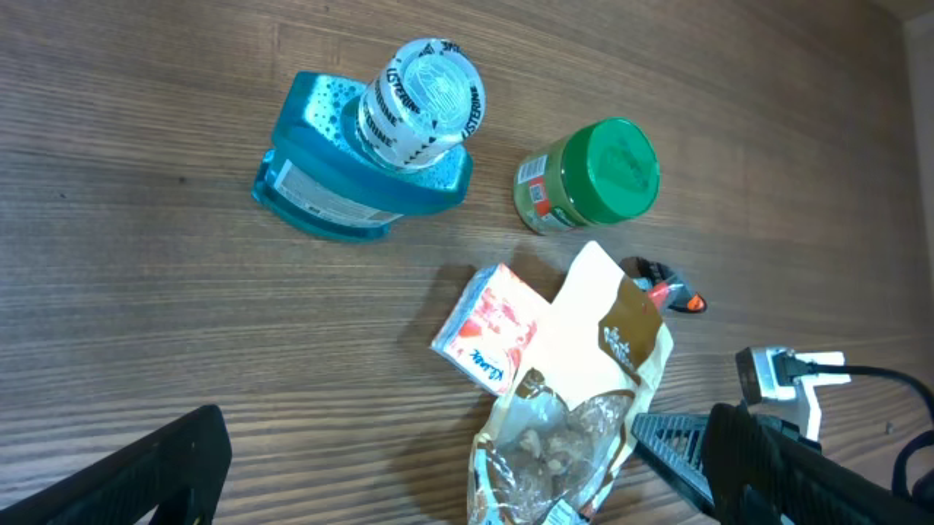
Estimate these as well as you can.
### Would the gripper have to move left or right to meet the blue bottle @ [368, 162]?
Left, I think.

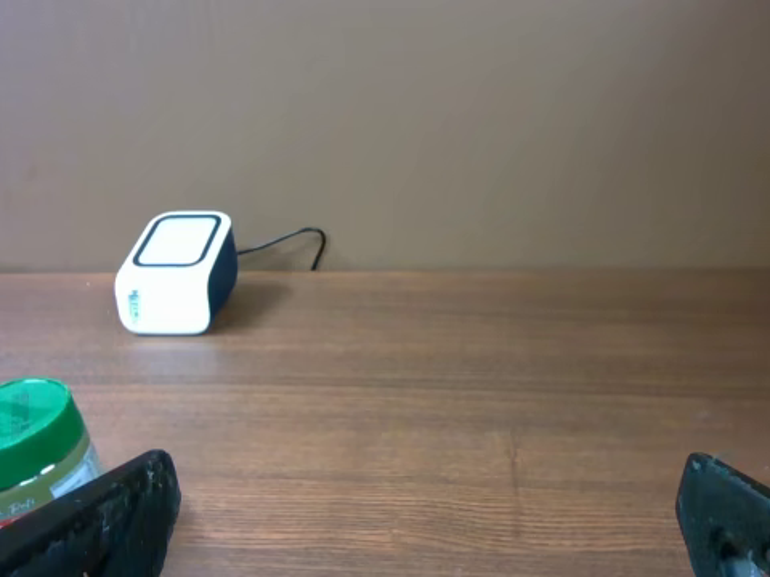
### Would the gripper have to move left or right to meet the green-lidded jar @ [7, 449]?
Left, I think.

